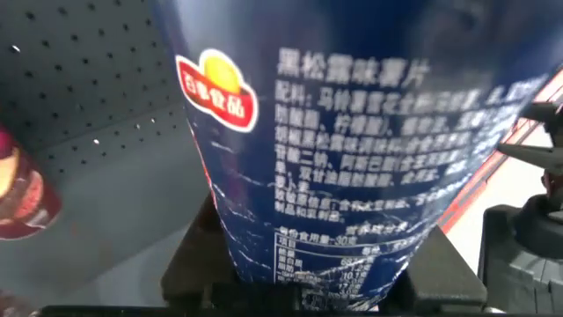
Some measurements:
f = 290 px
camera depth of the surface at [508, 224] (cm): 44.5
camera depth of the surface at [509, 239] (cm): 43.0
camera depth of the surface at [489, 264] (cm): 42.1
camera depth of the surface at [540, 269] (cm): 39.8
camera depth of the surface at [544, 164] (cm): 34.1
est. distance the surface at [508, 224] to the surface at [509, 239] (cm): 2.7
